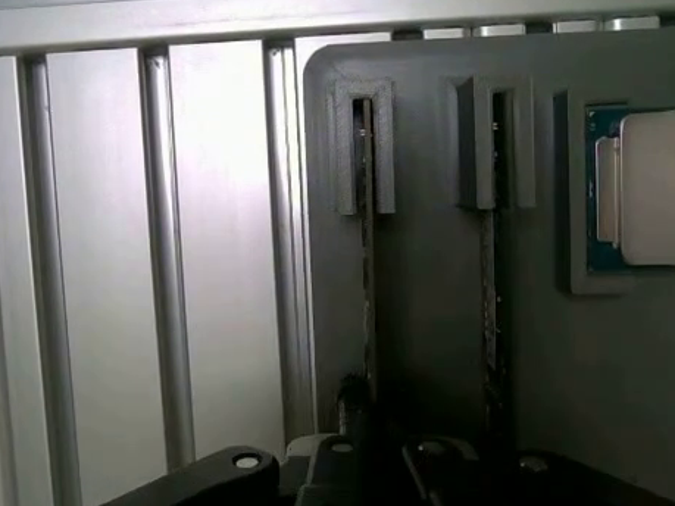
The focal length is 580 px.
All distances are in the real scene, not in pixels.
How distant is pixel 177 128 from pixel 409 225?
0.078 m

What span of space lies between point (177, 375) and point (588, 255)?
13.1cm

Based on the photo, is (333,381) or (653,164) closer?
(653,164)

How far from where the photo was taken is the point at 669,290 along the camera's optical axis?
0.573 feet

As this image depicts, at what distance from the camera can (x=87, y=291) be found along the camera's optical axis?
18.4 centimetres

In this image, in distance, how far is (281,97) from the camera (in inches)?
7.04

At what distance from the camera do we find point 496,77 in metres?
0.149

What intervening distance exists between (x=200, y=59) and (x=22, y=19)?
57mm

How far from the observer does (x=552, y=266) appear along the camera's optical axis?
0.173 meters

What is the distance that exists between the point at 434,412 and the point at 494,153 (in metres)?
0.079

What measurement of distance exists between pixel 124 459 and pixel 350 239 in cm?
10.5

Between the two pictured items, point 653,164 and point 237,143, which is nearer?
point 653,164

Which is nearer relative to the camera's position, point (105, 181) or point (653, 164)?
point (653, 164)

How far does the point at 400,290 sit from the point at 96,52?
12.0cm

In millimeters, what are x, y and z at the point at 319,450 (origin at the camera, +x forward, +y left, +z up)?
(109, 3, -37)

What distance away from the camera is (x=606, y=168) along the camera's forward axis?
0.159m

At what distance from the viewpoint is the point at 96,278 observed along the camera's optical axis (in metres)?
0.184

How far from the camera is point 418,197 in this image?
6.71 inches

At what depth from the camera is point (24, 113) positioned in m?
0.178

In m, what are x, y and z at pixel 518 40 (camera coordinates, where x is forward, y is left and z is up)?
(0.167, -0.053, 0.062)

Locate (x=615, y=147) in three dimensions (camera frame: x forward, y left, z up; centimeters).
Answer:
(15.8, -7.5, 2.9)
